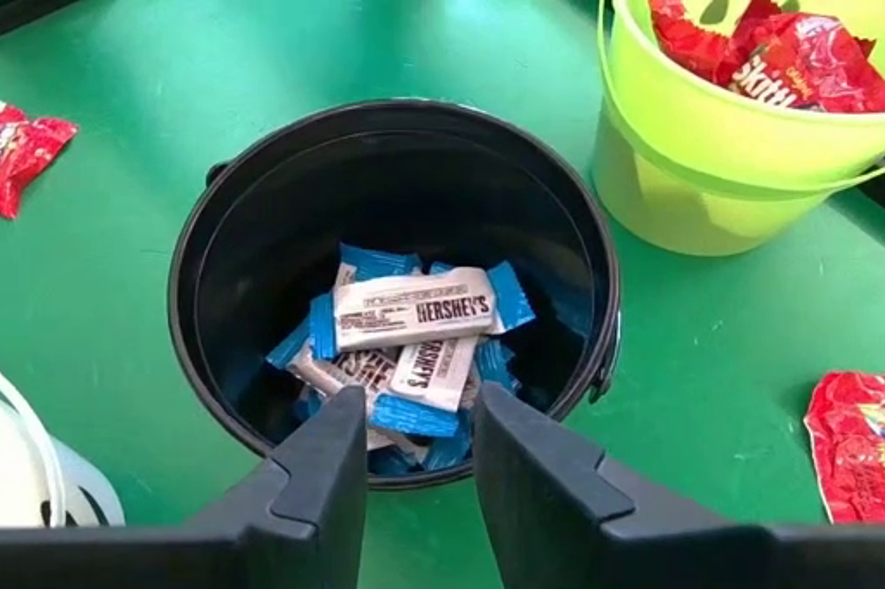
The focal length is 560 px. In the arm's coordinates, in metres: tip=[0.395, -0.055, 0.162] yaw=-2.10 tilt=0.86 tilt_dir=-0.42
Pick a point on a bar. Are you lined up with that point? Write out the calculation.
Bar: at (413, 312)
Going straight down, the gripper lands at: (434, 470)
Offset right in the picture: about -0.008 m
Offset up in the picture: about 0.079 m
Picture right, in the arm's axes = (cos(yaw), sin(yaw)) = (cos(-2.10), sin(-2.10)) = (-0.505, -0.863)
Picture up, in the arm's axes = (-sin(yaw), cos(yaw)) = (0.863, -0.505)
Move = offset right * picture right + offset up * picture up = -0.008 * (-0.505, -0.863) + 0.079 * (0.863, -0.505) = (0.072, -0.033) m
New position = tip + move = (0.395, -0.055) + (0.072, -0.033) = (0.467, -0.088) m
Distance to move = sqrt(0.072^2 + (-0.033)^2) = 0.079 m
Lined up (within 0.02 m)? 0.079 >= 0.02, so no
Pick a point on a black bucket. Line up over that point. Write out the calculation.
Black bucket: at (392, 284)
Going straight down, the gripper lands at: (434, 470)
Offset right in the picture: about -0.016 m
Offset up in the picture: about 0.091 m
Picture right, in the arm's axes = (cos(yaw), sin(yaw)) = (cos(-2.10), sin(-2.10)) = (-0.505, -0.863)
Picture up, in the arm's axes = (-sin(yaw), cos(yaw)) = (0.863, -0.505)
Move = offset right * picture right + offset up * picture up = -0.016 * (-0.505, -0.863) + 0.091 * (0.863, -0.505) = (0.087, -0.032) m
New position = tip + move = (0.395, -0.055) + (0.087, -0.032) = (0.482, -0.087) m
Distance to move = sqrt(0.087^2 + (-0.032)^2) = 0.093 m
Lined up before the move (within 0.02 m)? 0.093 >= 0.02, so no
